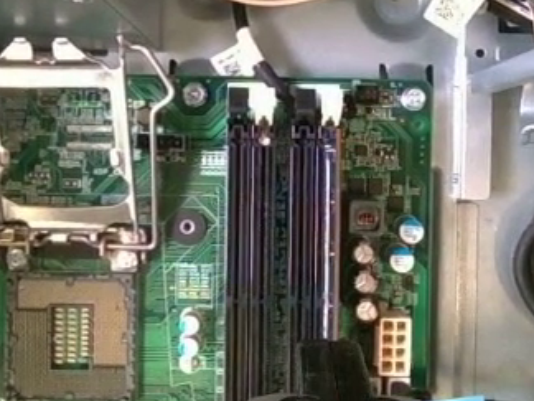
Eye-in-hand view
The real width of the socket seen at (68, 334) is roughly 40 mm.
